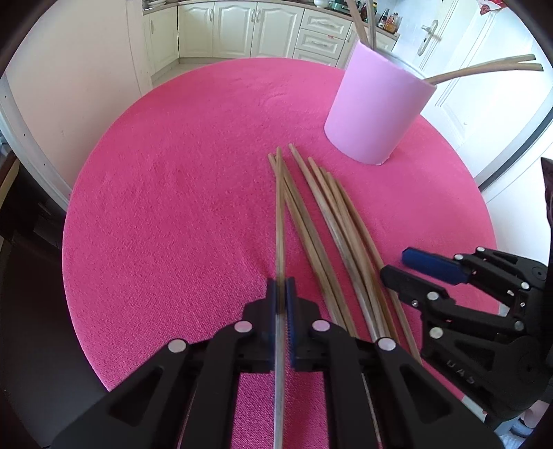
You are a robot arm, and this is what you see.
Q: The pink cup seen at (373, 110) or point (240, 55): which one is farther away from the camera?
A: Point (240, 55), I'd say.
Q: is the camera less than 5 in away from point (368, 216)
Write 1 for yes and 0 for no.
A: 0
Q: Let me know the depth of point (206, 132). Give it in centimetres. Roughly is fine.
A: Around 19 cm.
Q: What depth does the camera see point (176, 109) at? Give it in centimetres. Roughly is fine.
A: 20 cm from the camera.
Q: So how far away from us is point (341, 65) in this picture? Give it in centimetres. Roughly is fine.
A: Estimated at 145 cm.
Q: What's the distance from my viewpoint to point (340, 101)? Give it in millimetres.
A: That's 175 mm.
